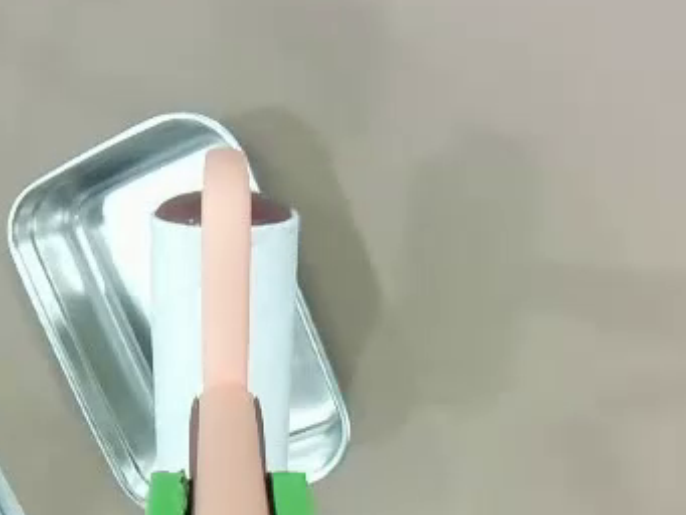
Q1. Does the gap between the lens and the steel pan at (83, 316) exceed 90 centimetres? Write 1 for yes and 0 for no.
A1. 0

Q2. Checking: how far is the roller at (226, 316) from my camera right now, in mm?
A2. 180 millimetres

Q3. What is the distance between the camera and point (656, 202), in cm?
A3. 34.9 centimetres

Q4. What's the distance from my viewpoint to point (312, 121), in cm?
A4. 36.4 centimetres

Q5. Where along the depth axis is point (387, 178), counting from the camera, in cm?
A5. 36.4 centimetres

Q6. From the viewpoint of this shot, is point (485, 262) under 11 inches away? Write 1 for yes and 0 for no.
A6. 0

